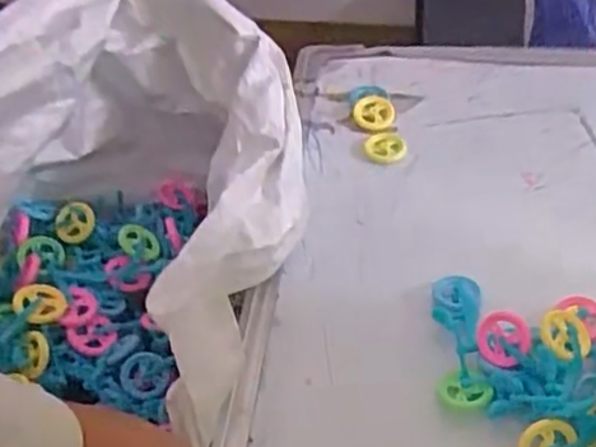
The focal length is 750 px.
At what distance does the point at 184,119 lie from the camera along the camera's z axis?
0.631m

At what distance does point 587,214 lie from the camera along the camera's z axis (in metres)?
0.488

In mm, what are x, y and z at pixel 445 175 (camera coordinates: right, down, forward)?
(104, -33, 528)

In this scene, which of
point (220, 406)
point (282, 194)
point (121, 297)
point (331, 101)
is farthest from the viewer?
point (331, 101)

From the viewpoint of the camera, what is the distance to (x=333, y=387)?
409 mm

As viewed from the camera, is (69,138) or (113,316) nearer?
(113,316)

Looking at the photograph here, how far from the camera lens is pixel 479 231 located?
1.586ft

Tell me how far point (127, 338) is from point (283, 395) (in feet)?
0.491

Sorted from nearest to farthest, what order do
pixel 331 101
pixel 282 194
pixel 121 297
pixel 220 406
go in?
pixel 220 406 → pixel 282 194 → pixel 121 297 → pixel 331 101

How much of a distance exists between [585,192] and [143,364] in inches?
12.45

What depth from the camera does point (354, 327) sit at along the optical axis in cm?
43.4

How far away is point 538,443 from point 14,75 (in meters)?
0.348

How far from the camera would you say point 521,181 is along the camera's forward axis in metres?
0.509

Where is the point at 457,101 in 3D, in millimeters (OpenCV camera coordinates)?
(128, -95, 600)

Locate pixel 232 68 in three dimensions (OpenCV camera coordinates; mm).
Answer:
(-41, -101, 542)

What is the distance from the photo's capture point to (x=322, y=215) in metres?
0.517

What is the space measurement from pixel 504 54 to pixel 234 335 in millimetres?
381

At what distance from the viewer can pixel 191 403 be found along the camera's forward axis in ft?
1.243

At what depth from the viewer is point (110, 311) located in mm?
534

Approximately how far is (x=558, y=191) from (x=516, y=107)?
0.104m

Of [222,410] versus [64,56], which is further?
[64,56]

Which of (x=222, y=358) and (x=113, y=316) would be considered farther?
(x=113, y=316)

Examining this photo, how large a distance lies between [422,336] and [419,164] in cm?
16.7
